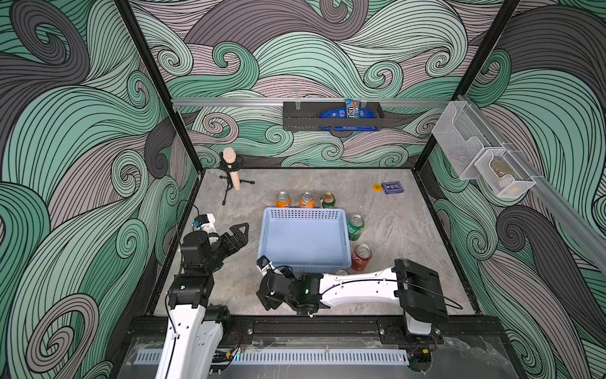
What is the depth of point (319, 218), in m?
1.014
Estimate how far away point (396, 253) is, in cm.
93.7
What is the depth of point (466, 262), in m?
0.926
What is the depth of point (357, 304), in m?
0.806
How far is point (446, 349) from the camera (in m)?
0.716
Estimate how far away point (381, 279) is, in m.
0.470
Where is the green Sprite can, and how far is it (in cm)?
(355, 225), 89.0 cm
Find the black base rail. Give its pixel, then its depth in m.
(334, 330), 0.762 m
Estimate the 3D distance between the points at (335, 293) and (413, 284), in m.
0.168
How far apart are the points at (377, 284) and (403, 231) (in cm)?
60.3
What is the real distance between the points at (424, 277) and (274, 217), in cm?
66.3
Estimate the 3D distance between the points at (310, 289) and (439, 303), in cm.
26.9
